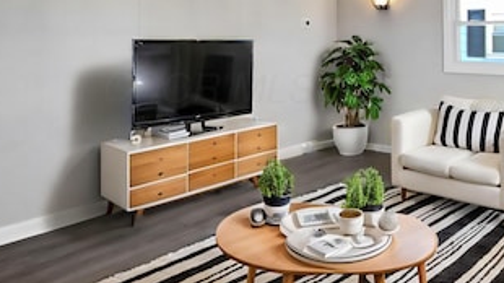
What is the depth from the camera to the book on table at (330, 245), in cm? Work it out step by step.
Opposite edges: (307, 244), (353, 244)
True size across the line of sight ≈ 20.6 cm
Size in the image = 353 - 307 = 46 px
Focal length ≈ 510 px
Depth = focal length * true size / size in the image = 510 * 20.6 / 46 = 228.4 cm
